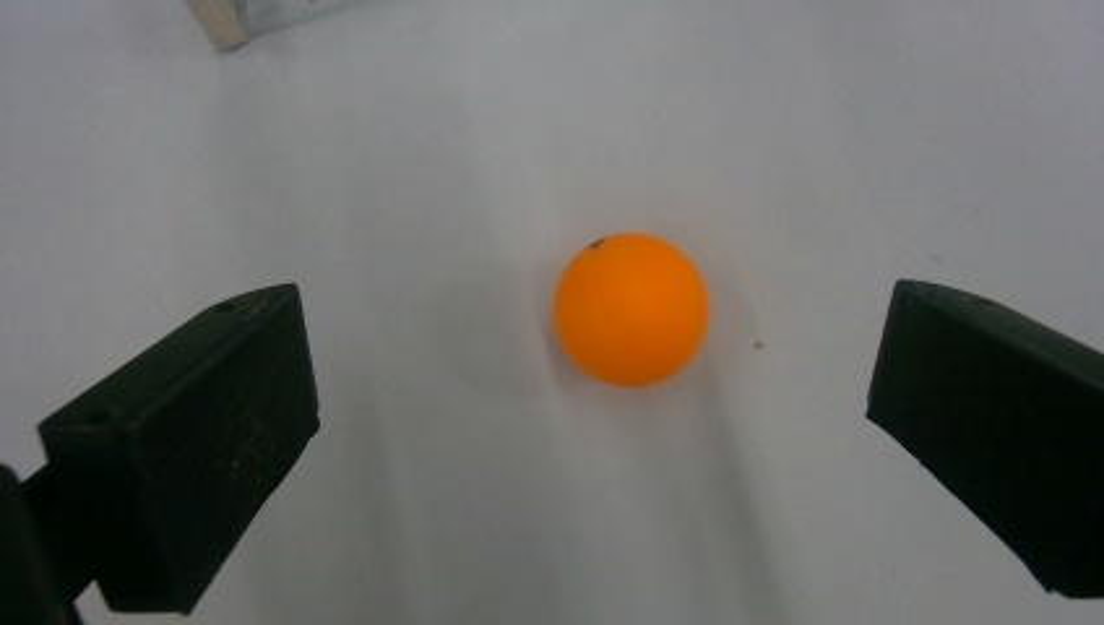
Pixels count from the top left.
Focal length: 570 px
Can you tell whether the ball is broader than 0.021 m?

yep

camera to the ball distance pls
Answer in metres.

0.13

